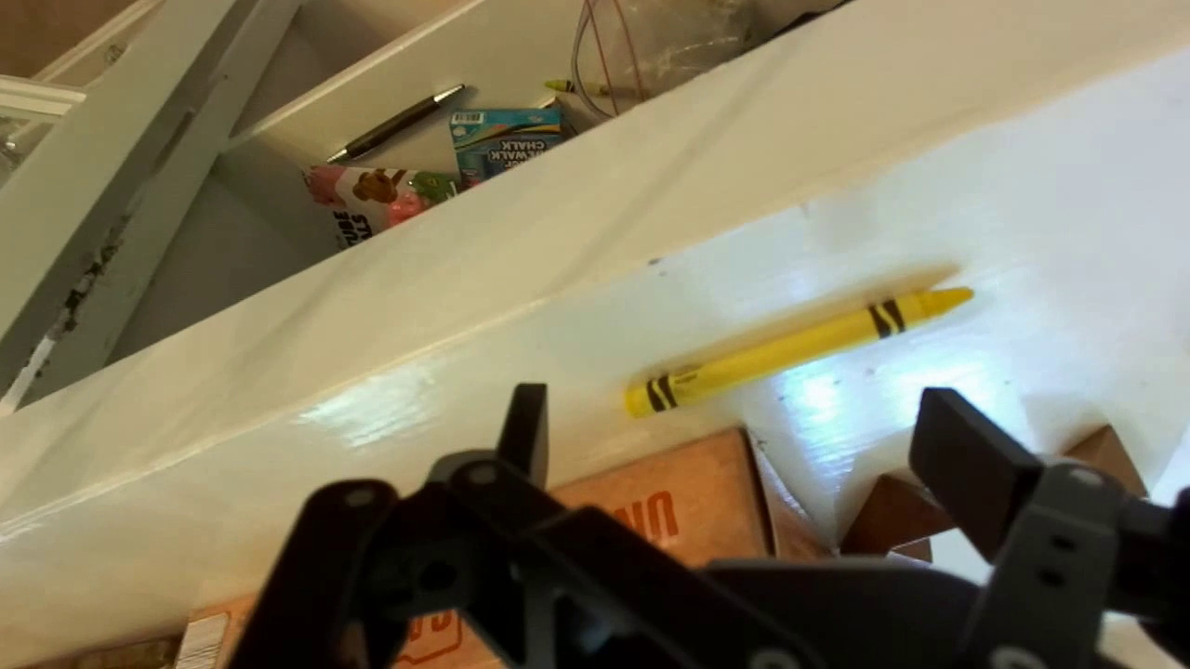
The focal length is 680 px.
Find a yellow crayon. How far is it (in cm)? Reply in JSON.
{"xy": [791, 356], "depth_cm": 17.6}
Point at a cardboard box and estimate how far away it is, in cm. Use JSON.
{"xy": [670, 502], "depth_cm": 20.3}
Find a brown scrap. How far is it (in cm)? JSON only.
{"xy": [889, 510], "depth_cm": 24.4}
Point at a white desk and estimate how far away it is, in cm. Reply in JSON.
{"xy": [558, 338], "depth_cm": 17.3}
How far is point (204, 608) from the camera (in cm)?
28.3
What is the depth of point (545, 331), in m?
0.171
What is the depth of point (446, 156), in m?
0.572
